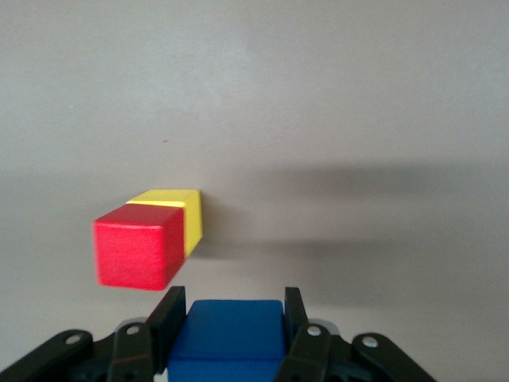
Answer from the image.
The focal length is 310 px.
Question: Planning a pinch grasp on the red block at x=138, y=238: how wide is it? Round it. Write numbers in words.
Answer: Six centimetres

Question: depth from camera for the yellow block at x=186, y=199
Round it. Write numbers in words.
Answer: Twenty-six centimetres

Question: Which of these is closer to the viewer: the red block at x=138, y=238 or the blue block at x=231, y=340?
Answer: The blue block

